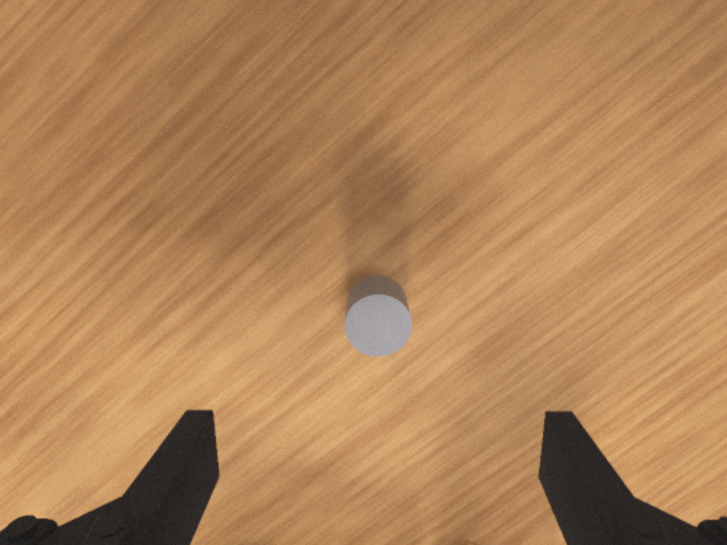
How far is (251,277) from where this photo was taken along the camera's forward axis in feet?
0.867

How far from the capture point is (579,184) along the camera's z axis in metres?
0.249

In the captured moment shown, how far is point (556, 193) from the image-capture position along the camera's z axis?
0.251 m

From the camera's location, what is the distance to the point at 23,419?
0.947 feet

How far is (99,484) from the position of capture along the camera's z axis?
11.86 inches

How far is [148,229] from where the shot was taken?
0.257 meters

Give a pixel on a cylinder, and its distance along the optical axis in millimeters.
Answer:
(378, 316), 240 millimeters

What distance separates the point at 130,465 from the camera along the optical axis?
0.297 metres

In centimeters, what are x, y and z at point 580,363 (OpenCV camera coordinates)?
(11.8, 4.9, 27.8)

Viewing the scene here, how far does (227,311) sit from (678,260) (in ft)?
0.763

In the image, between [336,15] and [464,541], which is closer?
[336,15]

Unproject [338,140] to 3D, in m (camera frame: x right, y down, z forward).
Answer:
(-0.012, -0.062, 0.244)

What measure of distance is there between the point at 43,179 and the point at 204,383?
12.6 cm

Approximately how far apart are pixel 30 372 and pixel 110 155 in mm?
125

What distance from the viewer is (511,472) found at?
0.981 ft

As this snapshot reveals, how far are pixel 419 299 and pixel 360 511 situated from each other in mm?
134
